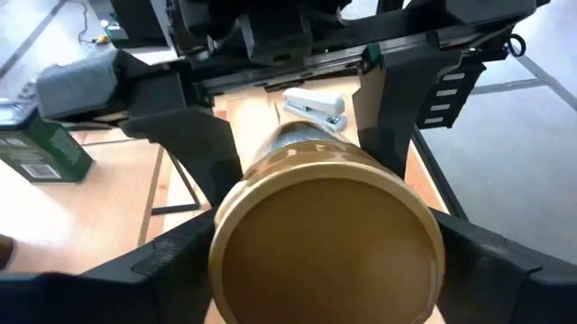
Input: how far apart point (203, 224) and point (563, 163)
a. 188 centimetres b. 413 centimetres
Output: a
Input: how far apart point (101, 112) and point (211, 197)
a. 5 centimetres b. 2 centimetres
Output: a
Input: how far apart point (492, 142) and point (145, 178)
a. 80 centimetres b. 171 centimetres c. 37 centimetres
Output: b
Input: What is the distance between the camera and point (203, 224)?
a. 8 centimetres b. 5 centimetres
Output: a
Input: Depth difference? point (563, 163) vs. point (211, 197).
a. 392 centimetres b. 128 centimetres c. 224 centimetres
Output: b
